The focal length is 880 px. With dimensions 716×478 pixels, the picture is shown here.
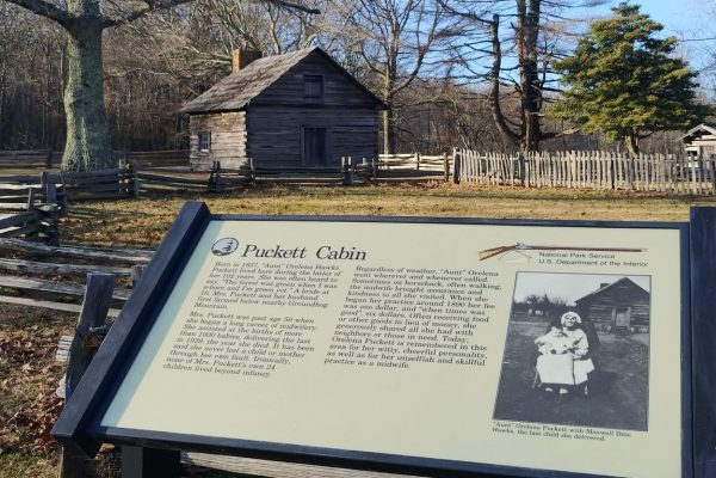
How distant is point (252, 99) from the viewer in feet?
110

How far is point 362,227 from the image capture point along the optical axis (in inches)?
153

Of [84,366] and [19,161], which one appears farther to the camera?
[19,161]

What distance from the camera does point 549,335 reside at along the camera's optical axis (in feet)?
10.4

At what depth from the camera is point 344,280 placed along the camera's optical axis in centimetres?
364

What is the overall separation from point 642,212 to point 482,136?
37.5m

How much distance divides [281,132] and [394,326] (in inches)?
1255

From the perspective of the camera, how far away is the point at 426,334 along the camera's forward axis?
3.29 meters

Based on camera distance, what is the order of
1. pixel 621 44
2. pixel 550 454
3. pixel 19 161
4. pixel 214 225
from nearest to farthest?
pixel 550 454 < pixel 214 225 < pixel 621 44 < pixel 19 161

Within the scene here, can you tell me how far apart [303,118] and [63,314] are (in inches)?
1057

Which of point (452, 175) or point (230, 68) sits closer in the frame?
point (452, 175)

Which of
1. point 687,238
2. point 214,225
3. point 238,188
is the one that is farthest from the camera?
point 238,188

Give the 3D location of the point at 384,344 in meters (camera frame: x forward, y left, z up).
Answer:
(3.30, -0.10, -0.40)

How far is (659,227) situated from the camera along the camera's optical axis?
345 centimetres

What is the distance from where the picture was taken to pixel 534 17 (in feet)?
122

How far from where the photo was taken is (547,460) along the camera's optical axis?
2793 millimetres

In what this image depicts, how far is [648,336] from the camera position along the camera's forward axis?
121 inches

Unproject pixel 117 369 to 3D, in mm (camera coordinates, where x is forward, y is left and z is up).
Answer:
(3480, 951, -517)

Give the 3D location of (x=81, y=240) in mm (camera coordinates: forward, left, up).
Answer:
(14133, 4436, -29)

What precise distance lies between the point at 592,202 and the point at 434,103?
979 inches

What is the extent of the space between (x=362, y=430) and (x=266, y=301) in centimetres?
83

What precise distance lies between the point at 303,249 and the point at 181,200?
18.4 metres
